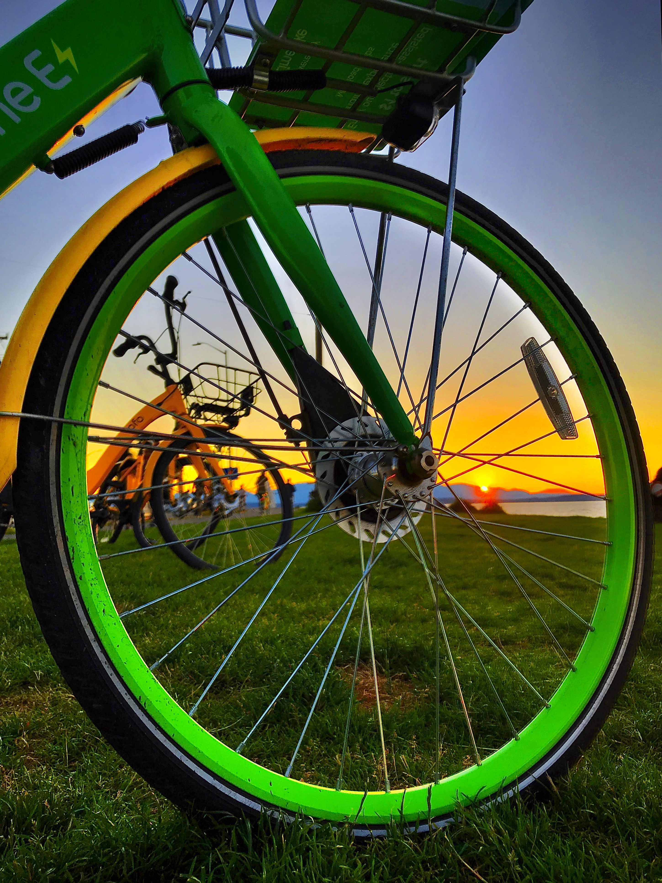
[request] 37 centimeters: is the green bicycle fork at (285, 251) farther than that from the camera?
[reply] Yes.
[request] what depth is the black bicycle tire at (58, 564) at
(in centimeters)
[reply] Approximately 54.9 centimeters.
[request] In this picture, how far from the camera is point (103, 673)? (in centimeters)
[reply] Approximately 55.1 centimeters.
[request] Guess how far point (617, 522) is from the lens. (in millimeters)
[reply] Approximately 832 millimeters.
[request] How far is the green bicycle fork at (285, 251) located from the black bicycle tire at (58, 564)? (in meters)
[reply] Approximately 0.360 meters.
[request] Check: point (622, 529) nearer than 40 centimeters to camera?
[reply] No.
